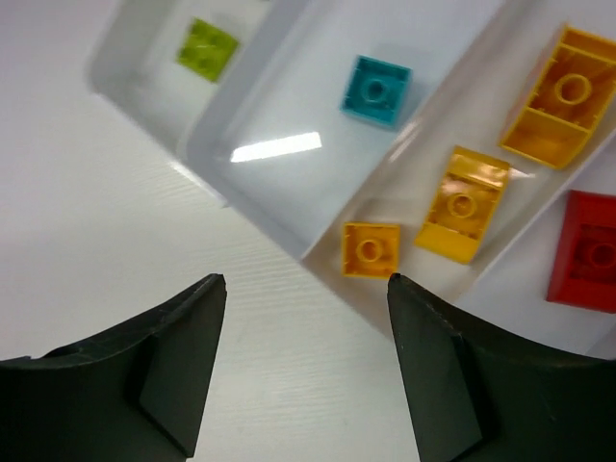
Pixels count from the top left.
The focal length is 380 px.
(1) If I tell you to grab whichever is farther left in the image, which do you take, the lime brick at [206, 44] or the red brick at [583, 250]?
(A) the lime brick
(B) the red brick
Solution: (A)
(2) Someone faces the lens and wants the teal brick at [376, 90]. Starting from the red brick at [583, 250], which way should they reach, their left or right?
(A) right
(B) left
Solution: (A)
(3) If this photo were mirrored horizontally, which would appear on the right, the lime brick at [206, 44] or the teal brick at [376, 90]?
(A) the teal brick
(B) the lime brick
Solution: (B)
